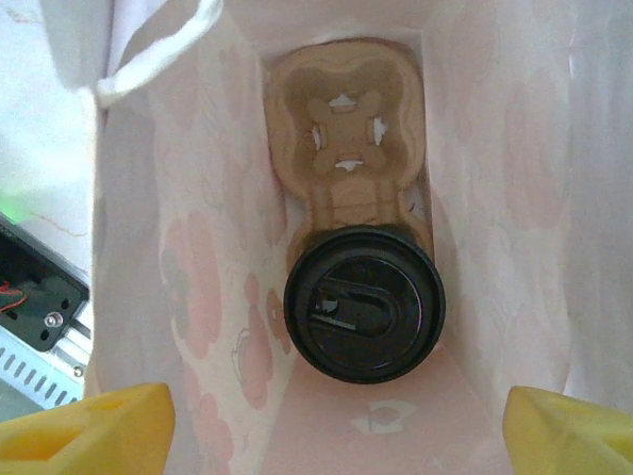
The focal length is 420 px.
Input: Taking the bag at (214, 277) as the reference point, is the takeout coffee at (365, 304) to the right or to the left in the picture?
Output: right
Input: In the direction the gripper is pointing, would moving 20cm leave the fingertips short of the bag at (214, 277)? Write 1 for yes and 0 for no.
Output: 0
